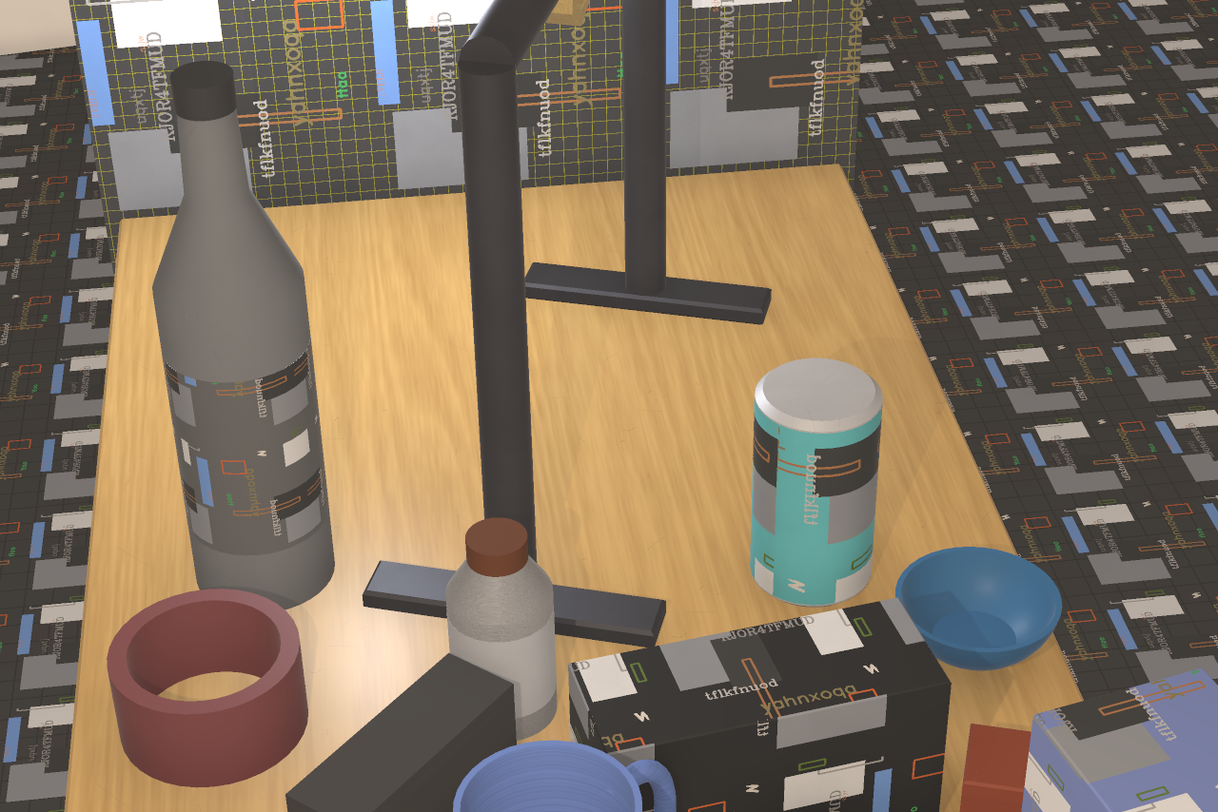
**distance camera the cube at (994, 769)
[centimeters] Round it.**
Its depth is about 104 centimeters.

**What is the depth value of the spot at (258, 768)? [centimeters] Round it.**
Approximately 111 centimeters.

**Say the depth of the bottle at (239, 366). [centimeters] Round it.**
That's 112 centimeters.

**What distance separates the bottle at (239, 366) from the spot at (419, 116)? [centimeters] Round it.**
roughly 47 centimeters

**Looking at this photo, what's the depth of the spot at (239, 198)? [centimeters] Round it.**
Roughly 110 centimeters from the viewpoint.

